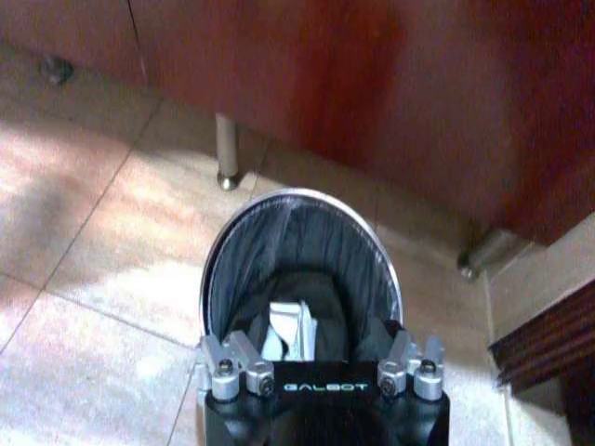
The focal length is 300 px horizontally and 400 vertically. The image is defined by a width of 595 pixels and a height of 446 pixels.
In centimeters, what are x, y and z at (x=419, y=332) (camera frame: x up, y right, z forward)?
(-16.7, 25.5, 64.5)

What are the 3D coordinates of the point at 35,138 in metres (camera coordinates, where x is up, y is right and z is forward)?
(0.151, -0.598, 0.680)

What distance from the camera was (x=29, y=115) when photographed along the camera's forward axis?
703mm

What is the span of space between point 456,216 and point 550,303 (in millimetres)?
289

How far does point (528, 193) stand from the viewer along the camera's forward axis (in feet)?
1.633

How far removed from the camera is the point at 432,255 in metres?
0.733

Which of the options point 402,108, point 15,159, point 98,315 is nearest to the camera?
point 402,108

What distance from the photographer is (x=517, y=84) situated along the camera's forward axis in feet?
1.312

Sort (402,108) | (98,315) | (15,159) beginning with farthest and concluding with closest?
(15,159), (98,315), (402,108)

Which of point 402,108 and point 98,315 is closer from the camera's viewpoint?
point 402,108

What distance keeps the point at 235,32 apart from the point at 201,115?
37.5 centimetres

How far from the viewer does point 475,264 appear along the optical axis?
69.6 centimetres

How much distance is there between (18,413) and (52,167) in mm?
381

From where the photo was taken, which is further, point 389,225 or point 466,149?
point 389,225

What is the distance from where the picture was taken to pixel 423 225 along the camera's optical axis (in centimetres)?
76.5

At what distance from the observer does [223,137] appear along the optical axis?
63.0 centimetres

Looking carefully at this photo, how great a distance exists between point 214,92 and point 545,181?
1.816 feet

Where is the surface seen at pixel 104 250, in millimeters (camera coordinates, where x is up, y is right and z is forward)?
(-34, -392, 602)

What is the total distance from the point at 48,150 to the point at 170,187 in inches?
10.76

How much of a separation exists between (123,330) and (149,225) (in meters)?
0.172

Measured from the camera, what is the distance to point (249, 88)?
0.506 m

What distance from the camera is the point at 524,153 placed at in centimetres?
45.7

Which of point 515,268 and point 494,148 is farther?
point 515,268
